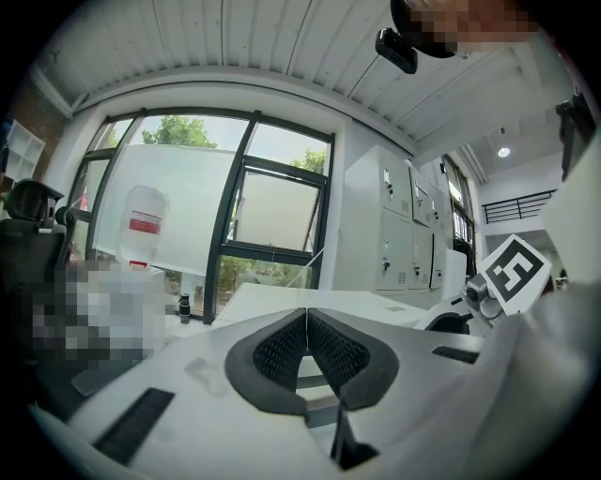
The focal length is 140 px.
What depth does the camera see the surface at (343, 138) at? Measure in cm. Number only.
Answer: 125
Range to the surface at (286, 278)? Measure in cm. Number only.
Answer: 132
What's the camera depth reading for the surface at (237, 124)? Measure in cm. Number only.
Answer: 122
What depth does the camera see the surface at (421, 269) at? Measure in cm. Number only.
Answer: 77
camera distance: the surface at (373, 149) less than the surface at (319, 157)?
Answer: yes
